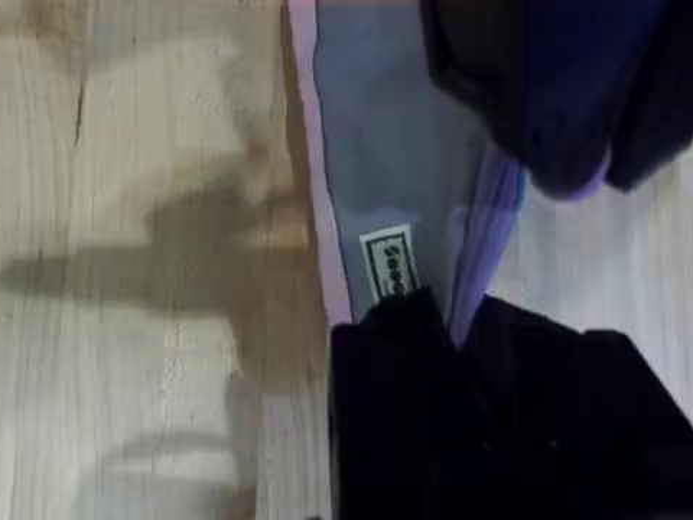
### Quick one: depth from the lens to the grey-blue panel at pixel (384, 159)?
20.6cm

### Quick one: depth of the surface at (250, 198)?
25.8cm

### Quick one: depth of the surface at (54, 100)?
24.1cm

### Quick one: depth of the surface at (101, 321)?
23.6cm

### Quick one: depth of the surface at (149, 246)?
24.5cm

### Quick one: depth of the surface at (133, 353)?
23.8cm

